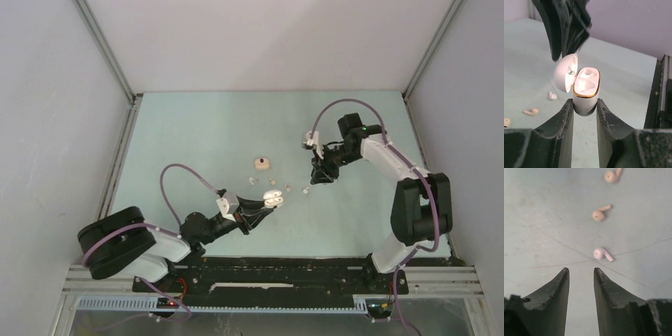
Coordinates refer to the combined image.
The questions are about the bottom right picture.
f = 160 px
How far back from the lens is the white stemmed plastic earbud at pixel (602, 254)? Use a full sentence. The estimated depth of the white stemmed plastic earbud at pixel (602, 254) from the camera is 244 mm.
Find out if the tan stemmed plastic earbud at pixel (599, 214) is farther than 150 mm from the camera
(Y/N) Y.
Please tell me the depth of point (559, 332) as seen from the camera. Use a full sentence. In this image, the depth of point (559, 332) is roughly 97 mm.
